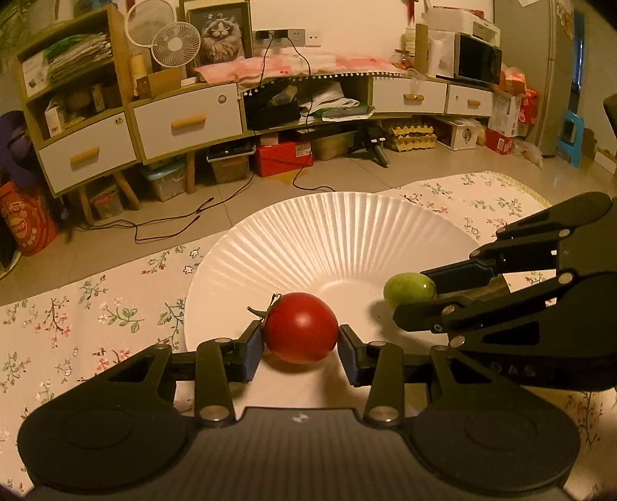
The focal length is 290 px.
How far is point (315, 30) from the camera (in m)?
0.982
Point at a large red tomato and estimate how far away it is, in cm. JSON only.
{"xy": [300, 327], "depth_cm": 13.3}
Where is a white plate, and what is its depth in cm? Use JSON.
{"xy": [335, 247], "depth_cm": 22.9}
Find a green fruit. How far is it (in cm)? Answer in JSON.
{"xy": [405, 288], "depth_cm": 16.9}
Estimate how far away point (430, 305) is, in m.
0.144
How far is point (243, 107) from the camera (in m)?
0.880
